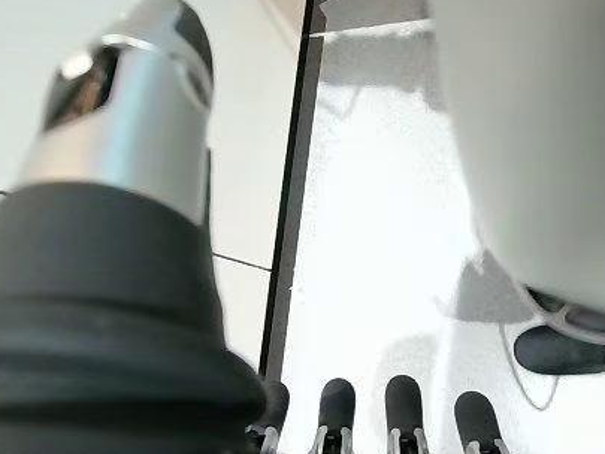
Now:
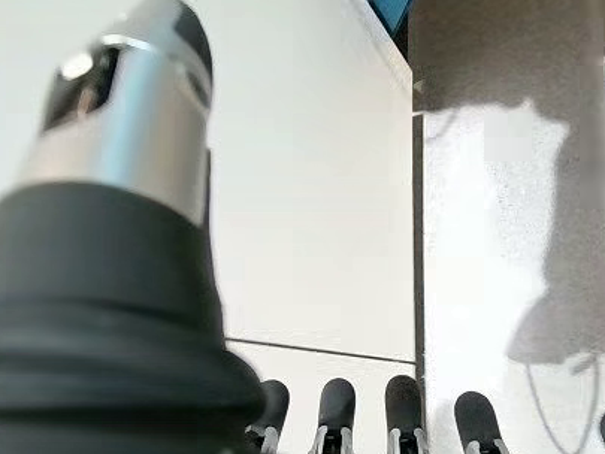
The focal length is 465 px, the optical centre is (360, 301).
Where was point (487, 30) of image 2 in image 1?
out of view
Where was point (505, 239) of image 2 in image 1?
[370, 171]
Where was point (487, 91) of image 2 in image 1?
[379, 23]
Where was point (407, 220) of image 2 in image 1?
[278, 136]
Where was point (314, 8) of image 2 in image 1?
out of view
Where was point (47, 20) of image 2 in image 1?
out of view
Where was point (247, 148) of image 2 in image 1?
[72, 30]
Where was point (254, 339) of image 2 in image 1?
hidden
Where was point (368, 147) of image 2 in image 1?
[235, 55]
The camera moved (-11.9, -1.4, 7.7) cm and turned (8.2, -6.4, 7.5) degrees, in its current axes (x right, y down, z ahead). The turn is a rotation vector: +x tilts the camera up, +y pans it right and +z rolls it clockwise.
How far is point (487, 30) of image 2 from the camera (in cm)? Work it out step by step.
In image 1: out of view, so can't triangulate
Depth: about 70.5 cm
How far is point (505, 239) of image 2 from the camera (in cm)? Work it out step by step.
In image 1: (370, 171)
Lens distortion: small
With the camera's turn undone = (370, 171) rotated by (-8.2, 6.4, -7.5) degrees = (409, 236)
Disparity in x = 409 - 505 = -96 px
Pixels from centre = 409 - 360 = 49 px
Depth = (focal length * move right - pixels from centre * move ahead) / disparity = (465 * (-11.9) - 49 * 7.7) / (-96) = (-5533.5 - 377.3) / (-96) = -5910.8 / (-96) = 61.6 cm
